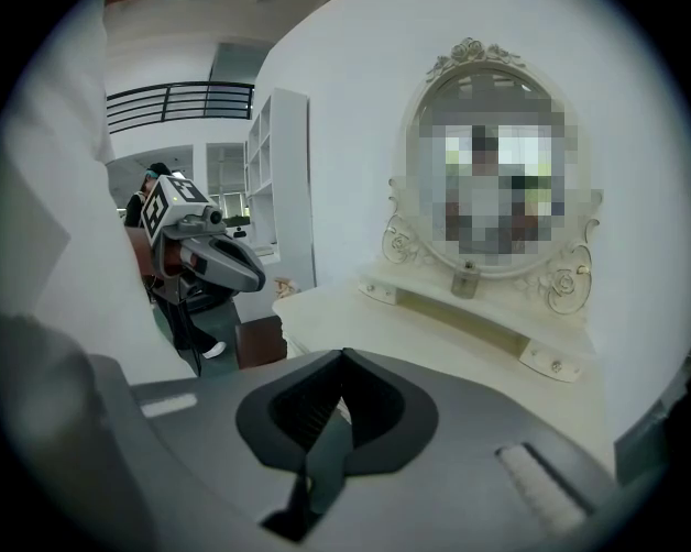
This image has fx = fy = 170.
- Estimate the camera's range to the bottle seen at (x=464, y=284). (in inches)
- around 15.3 inches
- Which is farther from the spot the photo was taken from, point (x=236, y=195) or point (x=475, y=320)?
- point (x=236, y=195)
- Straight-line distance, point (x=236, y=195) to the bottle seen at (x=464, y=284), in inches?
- around 166.4 inches
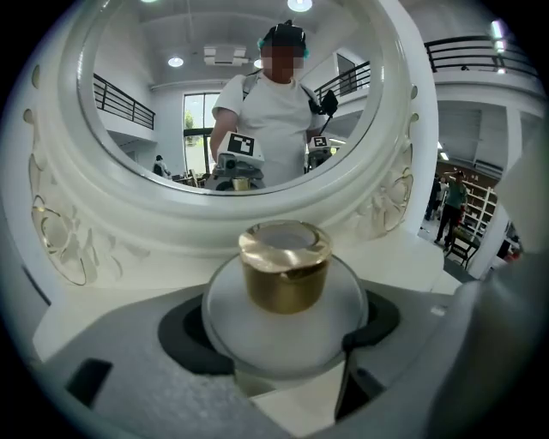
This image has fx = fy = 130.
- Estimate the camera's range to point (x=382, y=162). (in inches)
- around 5.4 inches
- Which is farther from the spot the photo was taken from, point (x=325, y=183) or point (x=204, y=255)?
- point (x=325, y=183)
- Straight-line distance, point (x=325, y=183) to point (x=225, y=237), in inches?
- around 4.6 inches
